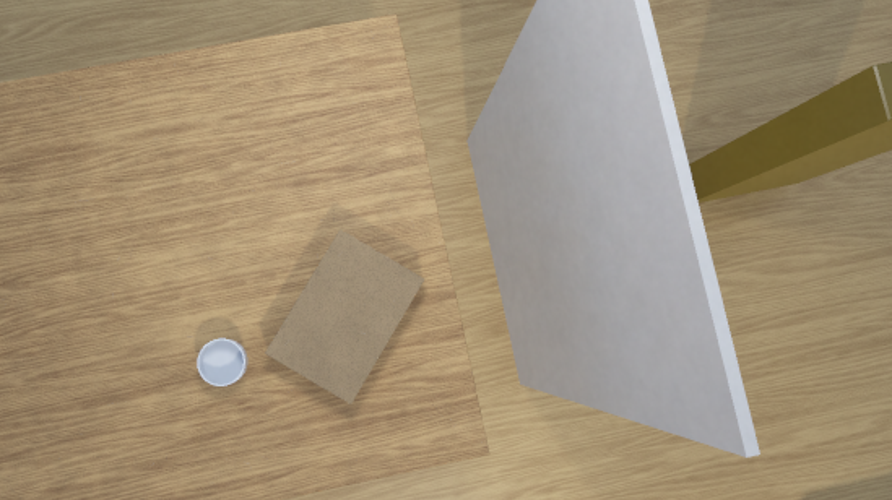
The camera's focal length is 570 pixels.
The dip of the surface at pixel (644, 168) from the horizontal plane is 90°.
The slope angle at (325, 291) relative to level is 0°.
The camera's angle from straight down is 11°.
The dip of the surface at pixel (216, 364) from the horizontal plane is 0°.
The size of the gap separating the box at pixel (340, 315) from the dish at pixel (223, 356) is 3.7 cm.
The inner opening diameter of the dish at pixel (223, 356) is 7.8 cm.
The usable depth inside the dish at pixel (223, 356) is 2.3 cm.
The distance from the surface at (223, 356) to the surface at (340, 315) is 22.8 cm.
